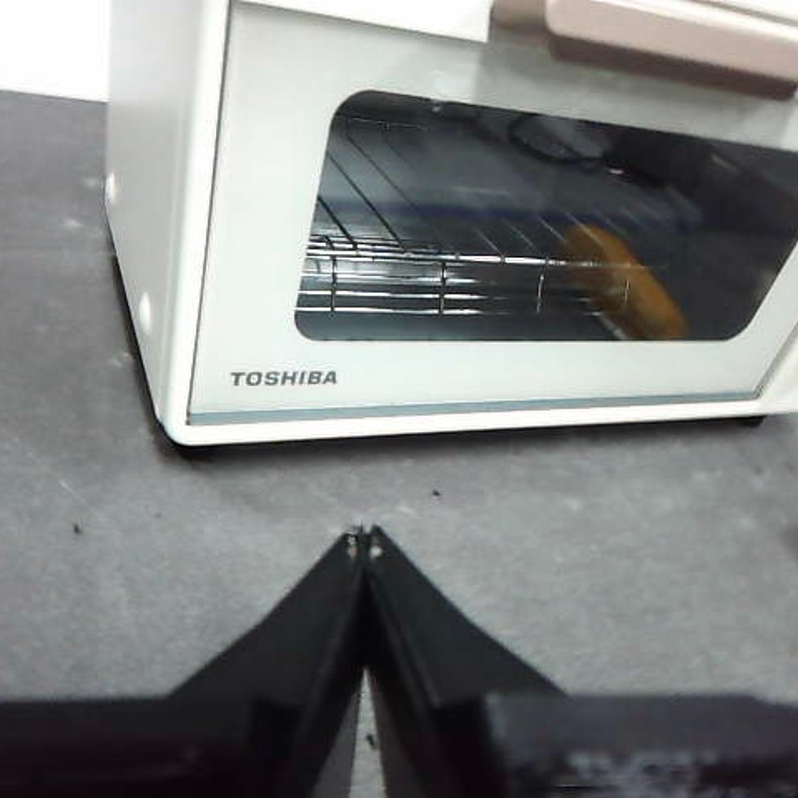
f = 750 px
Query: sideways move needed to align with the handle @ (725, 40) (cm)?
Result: 10.2 cm to the right
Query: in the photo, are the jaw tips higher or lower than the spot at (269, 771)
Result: higher
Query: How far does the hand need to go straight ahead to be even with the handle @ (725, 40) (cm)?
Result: 13.3 cm
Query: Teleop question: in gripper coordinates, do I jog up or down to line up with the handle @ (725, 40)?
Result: up
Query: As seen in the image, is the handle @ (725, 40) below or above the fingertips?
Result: above
